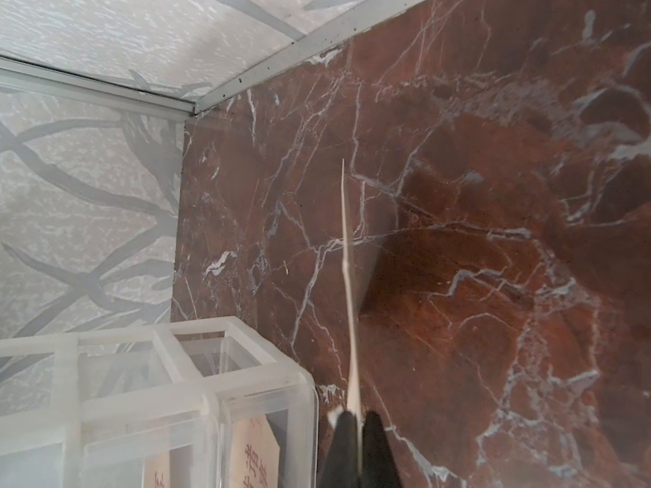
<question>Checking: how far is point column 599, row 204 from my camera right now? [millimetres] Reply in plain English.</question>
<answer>That's 115 millimetres.</answer>
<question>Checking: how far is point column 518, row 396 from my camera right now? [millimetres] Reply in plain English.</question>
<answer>That's 139 millimetres.</answer>
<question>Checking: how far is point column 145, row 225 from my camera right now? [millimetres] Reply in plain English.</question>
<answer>That's 664 millimetres.</answer>
